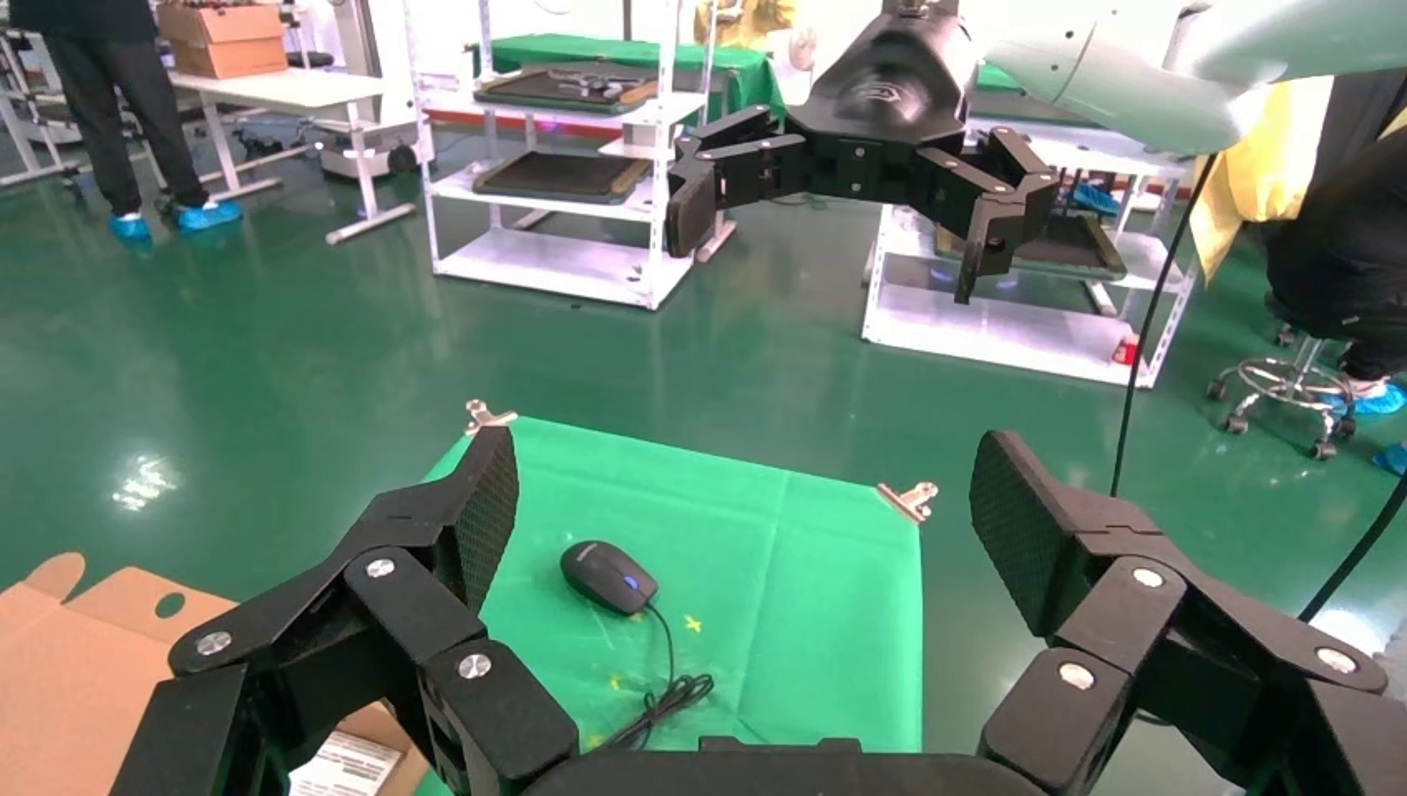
Operator: Quick check: the mouse wider than 0.1m? Answer yes or no.
Robot: No
Operator: I'd like the real length of the mouse, please. I need it in m. Tell me briefly.
Robot: Somewhere around 0.099m.
Operator: How far back from the lens is the mouse (m)? Tell me briefly.
Robot: Estimated at 0.707m.
Operator: What is the Euclidean distance between the mouse at pixel (603, 572) and the box at pixel (85, 645) (m)? Tell me briefly.
Robot: ~0.460m
